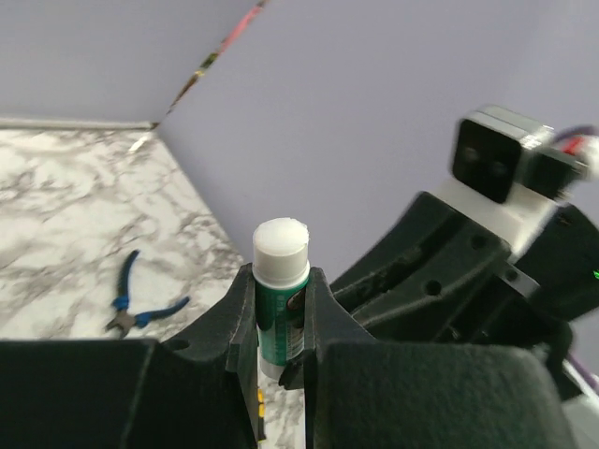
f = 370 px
**Which would the camera see as farther away: pixel (64, 66) or pixel (331, 286)? Tell me briefly.**
Pixel (64, 66), I'd say.

**Not the pixel distance, the real one: how far is pixel (331, 286) from pixel (395, 165)? No need to be exact. Tell me briefly.**
Just about 55 cm.

**How far does pixel (227, 24) lie from the point of view of this shot? No need to be exact. Tell me briefly.**
Roughly 72 cm.

**Is pixel (182, 296) at less than 50 cm from the camera?**
no

**which of pixel (4, 132) and pixel (395, 165) does the camera see from farther away
Answer in a sentence.**
It would be pixel (395, 165).

